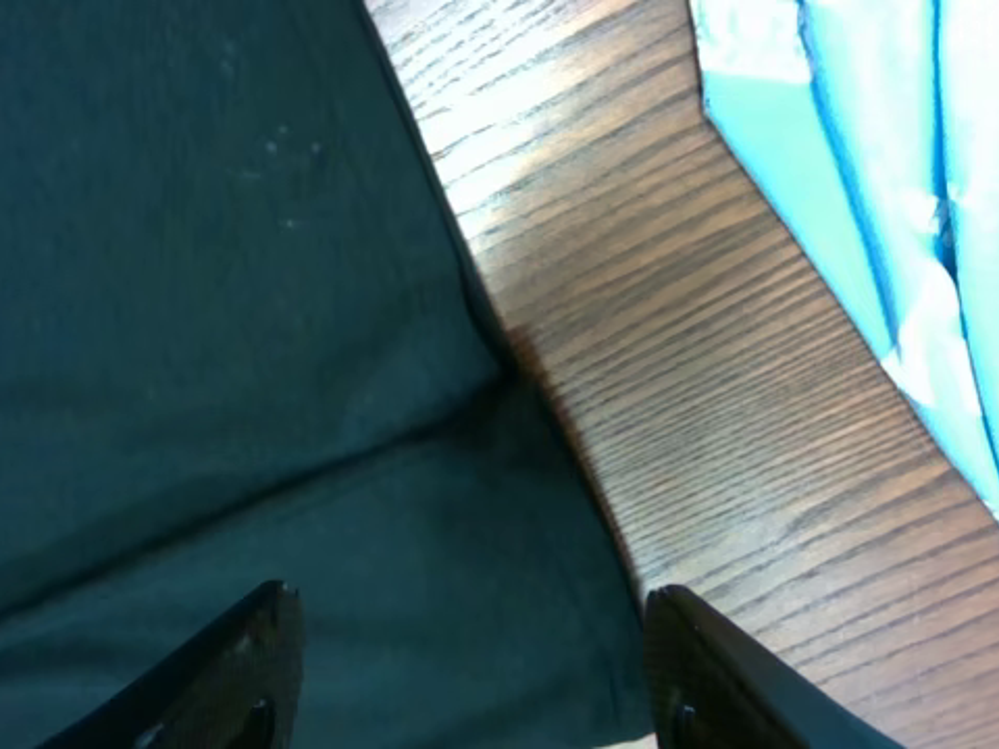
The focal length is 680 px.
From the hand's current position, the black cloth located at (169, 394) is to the left.
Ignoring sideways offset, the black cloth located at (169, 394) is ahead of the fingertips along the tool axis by 13.0 centimeters.
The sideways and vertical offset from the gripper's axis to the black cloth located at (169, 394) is 10.2 centimeters left and 3.0 centimeters down.
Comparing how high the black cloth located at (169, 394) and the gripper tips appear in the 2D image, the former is higher.
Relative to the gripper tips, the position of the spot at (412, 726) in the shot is lower.
